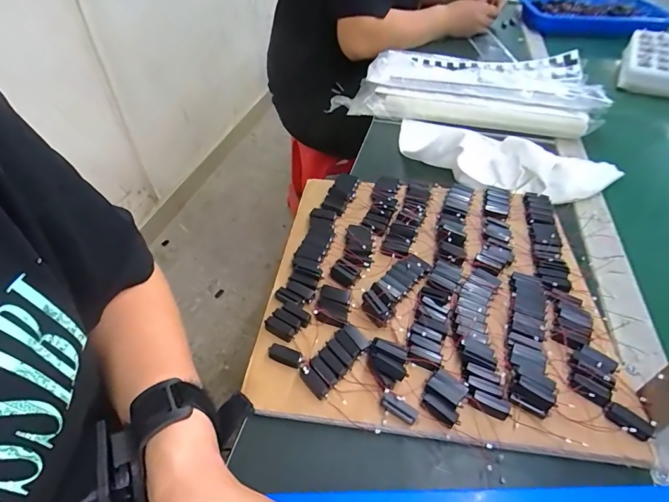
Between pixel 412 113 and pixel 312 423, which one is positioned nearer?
pixel 312 423

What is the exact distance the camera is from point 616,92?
0.77 m

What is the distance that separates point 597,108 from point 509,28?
21.92 inches

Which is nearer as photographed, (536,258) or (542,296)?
(542,296)

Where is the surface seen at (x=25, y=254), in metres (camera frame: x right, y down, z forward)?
(-0.159, 0.002, 0.196)

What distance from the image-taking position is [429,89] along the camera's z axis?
63.3 cm

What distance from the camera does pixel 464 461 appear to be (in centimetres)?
28.5

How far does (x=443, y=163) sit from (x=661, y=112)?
0.56m

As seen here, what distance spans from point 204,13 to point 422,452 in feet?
6.00

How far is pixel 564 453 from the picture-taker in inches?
11.07

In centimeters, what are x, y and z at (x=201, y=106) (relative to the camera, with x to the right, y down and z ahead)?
(-55.1, -59.8, 158.0)

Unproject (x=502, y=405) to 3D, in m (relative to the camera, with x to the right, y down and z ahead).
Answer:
(0.128, 0.117, 0.291)

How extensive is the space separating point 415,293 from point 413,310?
1.9cm

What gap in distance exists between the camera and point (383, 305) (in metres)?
0.34

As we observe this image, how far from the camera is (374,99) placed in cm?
64.4

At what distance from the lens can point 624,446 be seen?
27.6cm

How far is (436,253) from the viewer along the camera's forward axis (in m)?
0.41

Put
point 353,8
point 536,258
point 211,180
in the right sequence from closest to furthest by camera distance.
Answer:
1. point 536,258
2. point 353,8
3. point 211,180

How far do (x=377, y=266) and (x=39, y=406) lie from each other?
287 millimetres

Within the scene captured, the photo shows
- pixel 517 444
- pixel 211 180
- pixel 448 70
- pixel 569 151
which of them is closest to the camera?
pixel 517 444

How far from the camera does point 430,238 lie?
429 millimetres

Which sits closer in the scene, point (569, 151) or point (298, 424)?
point (298, 424)

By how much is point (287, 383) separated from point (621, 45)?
4.084 ft
